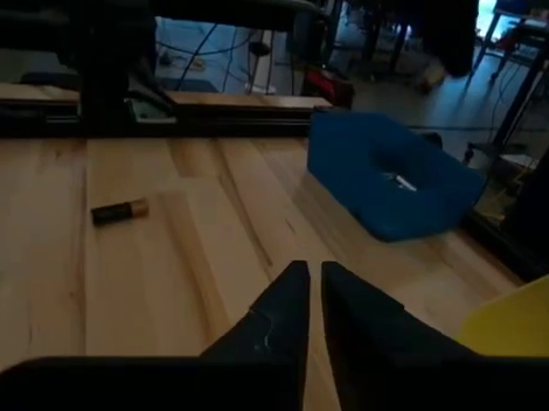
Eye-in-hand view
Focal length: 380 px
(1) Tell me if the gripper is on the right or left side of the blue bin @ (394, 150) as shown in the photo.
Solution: left
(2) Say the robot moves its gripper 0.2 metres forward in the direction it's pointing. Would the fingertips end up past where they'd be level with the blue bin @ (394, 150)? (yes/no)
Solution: no
